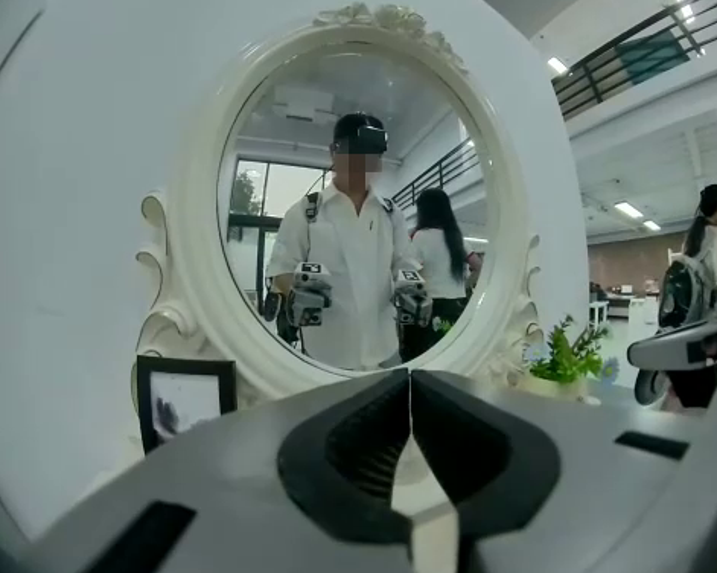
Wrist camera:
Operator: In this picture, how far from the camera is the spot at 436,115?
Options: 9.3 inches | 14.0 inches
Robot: 14.0 inches
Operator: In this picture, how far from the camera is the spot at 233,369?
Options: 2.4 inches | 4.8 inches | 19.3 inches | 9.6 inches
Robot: 9.6 inches
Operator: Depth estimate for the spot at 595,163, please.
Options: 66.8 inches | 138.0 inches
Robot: 66.8 inches
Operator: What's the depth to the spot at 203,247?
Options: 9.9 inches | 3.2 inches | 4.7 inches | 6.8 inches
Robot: 9.9 inches
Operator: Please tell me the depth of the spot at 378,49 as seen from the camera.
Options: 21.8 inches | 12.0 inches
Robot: 12.0 inches
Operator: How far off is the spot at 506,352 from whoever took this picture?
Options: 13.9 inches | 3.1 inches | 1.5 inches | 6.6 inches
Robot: 13.9 inches
